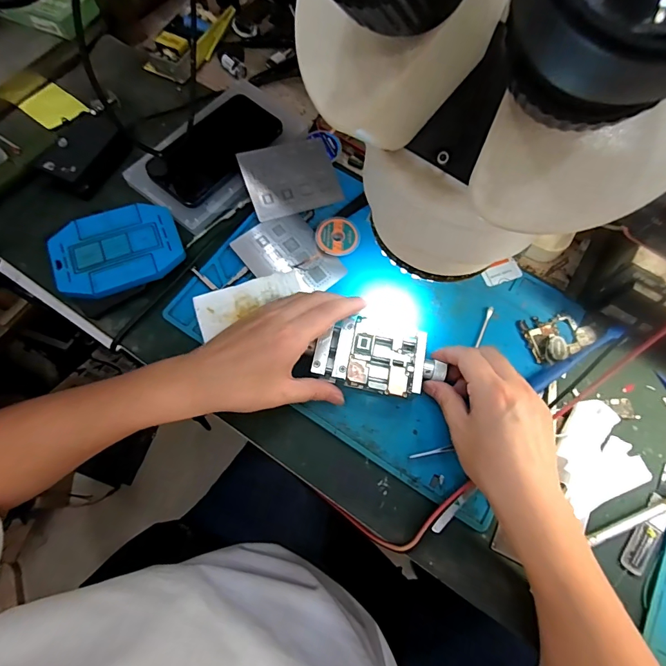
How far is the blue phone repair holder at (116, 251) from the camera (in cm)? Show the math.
Edges: (51, 269), (178, 234)
Real size ≈ 13.1 cm
Apparent size = √((178 - 51)² + (269 - 234)²) = 132 px
Focal length ≈ 400 px
Distance from the camera = focal length · real size / apparent size = 400 · 13.1 / 132 = 39.7 cm
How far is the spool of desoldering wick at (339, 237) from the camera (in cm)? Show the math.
Edges: (314, 237), (359, 237)
Real size ≈ 4.7 cm
Apparent size = 359 - 314 = 45 px
Distance from the camera = focal length · real size / apparent size = 400 · 4.7 / 45 = 41.8 cm
